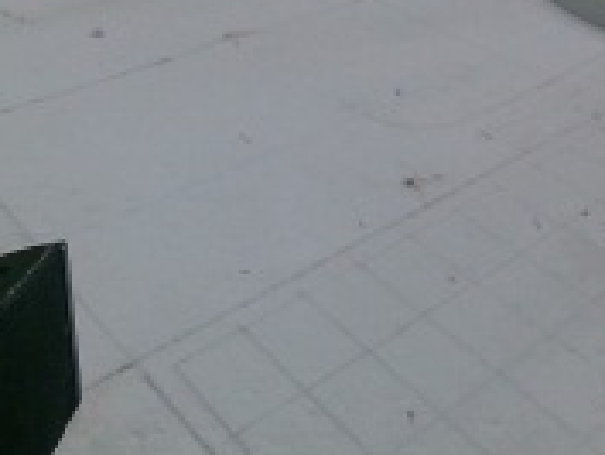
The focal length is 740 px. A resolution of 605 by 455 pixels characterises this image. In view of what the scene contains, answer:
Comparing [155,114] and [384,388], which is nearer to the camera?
[384,388]

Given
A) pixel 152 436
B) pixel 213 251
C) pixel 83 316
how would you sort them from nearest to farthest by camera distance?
1. pixel 152 436
2. pixel 83 316
3. pixel 213 251

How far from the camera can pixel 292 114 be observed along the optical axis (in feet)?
0.86

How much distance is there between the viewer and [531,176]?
0.24 m

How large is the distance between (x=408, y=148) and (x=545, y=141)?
4.8cm

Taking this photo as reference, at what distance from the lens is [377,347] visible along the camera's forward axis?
0.588ft

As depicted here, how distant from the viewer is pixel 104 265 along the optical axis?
197mm

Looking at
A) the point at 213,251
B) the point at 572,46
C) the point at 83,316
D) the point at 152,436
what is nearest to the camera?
the point at 152,436

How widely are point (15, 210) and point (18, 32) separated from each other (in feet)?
0.41

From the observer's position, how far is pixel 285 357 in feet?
0.57

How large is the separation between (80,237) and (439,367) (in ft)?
0.34

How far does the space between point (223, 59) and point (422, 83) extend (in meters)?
0.08

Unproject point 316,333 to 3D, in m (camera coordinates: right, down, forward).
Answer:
(0.003, 0.026, 0.182)

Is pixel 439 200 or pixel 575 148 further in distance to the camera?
pixel 575 148

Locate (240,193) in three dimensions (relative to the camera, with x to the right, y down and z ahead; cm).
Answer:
(-1.9, -1.0, 22.5)

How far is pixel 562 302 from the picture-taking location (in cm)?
19.5

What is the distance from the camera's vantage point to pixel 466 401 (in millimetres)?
168

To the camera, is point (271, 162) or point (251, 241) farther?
point (271, 162)

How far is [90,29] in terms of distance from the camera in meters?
0.31

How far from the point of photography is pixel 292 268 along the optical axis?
20.0 cm

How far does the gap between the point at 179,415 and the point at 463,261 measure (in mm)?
90

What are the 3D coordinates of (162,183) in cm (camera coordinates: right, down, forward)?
(-4.3, -1.4, 22.8)

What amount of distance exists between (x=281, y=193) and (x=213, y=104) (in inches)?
2.29
